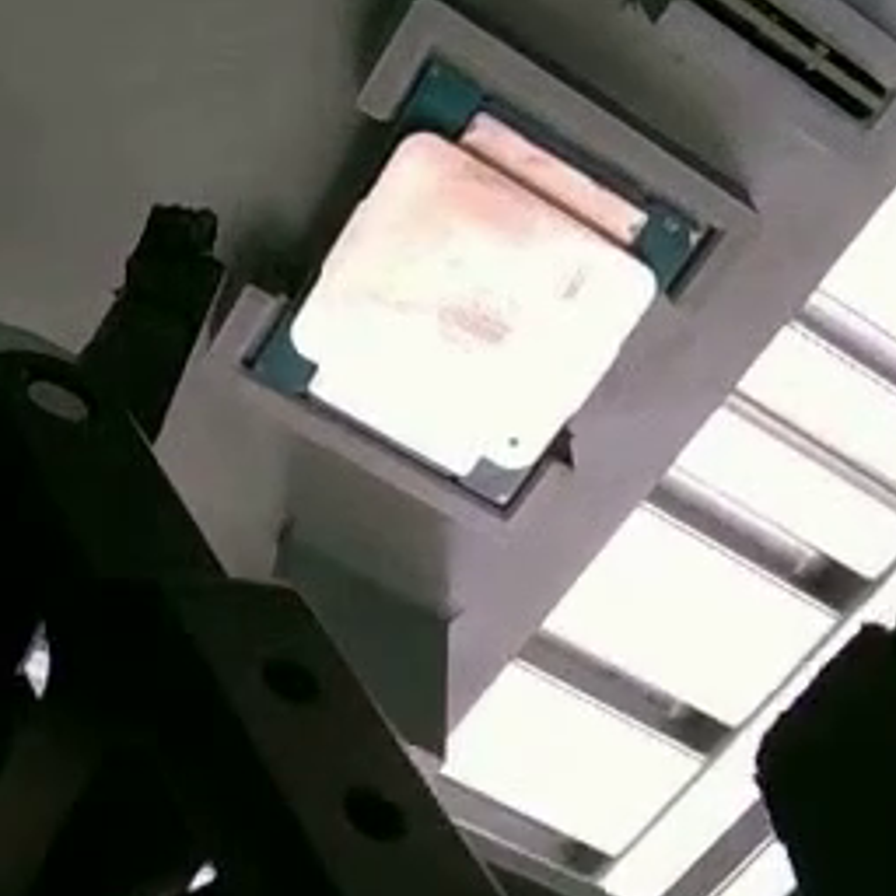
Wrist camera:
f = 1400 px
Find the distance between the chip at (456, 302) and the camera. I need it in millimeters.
199 mm.
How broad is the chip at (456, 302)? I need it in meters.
0.043 m.
